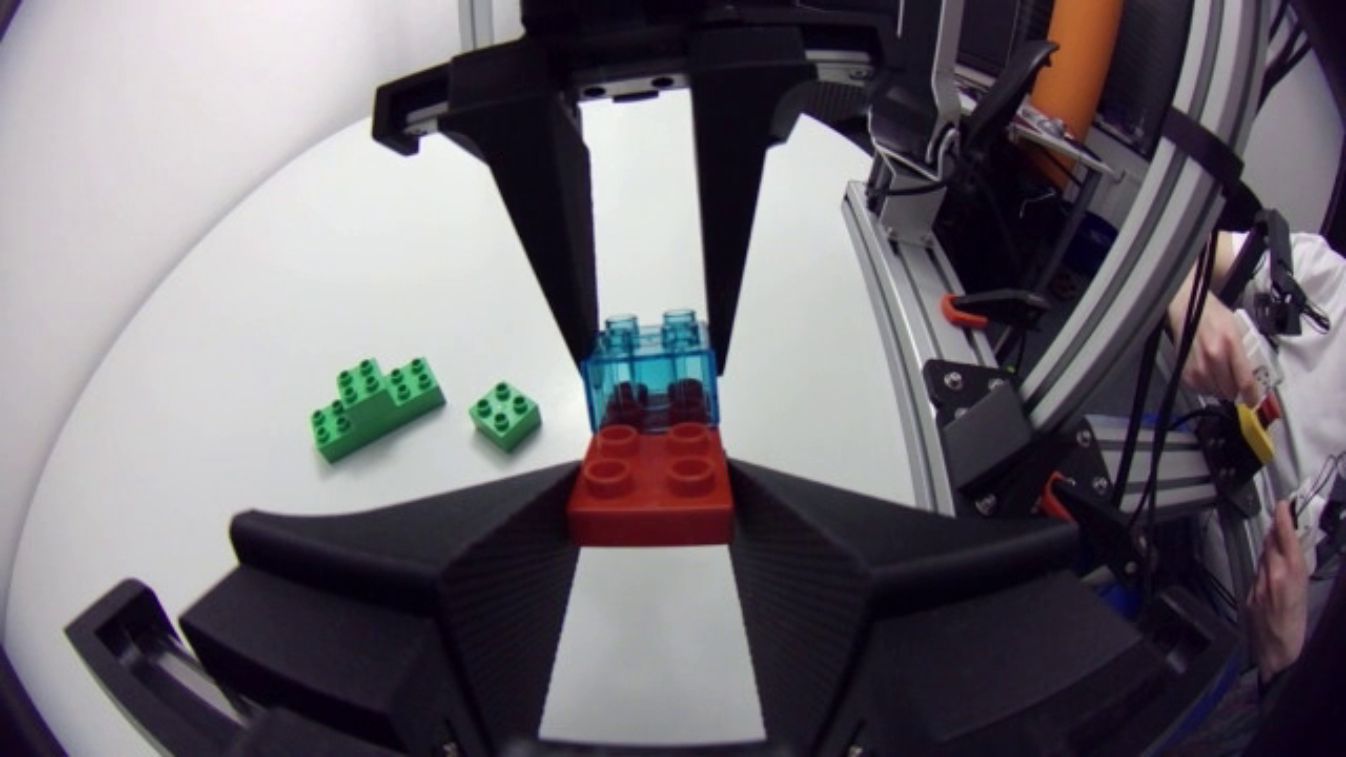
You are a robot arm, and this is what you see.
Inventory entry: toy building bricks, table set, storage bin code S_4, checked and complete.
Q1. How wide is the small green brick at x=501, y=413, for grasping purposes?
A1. ~3.7 cm

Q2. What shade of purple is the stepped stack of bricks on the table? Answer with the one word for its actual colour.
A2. Green

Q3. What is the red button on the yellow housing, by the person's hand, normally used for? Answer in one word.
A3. Stopping

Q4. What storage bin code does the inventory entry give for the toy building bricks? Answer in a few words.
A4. Bin code S_4

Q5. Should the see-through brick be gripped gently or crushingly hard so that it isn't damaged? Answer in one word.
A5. Gently

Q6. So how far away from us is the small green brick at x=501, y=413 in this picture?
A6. ~27.0 cm

